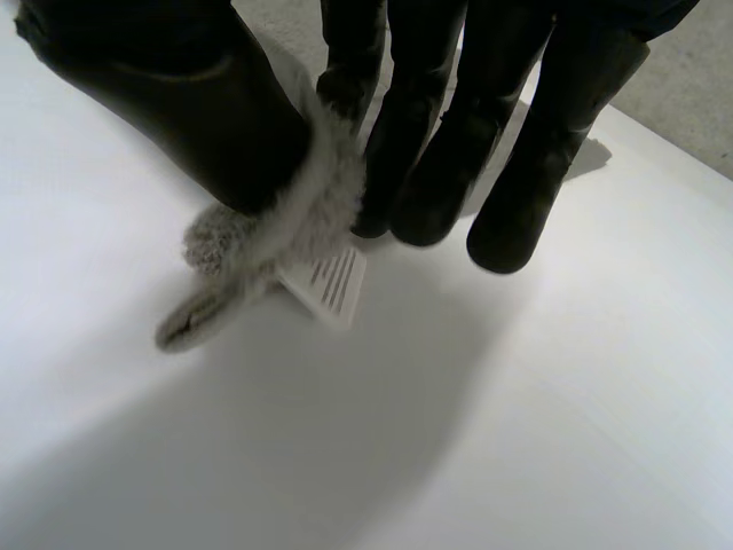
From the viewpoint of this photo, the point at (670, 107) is 0.545 m away.
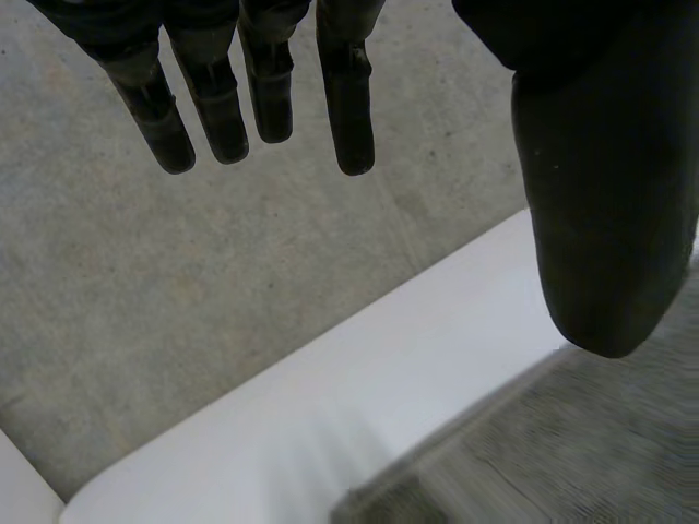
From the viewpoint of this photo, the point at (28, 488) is 0.487 m away.
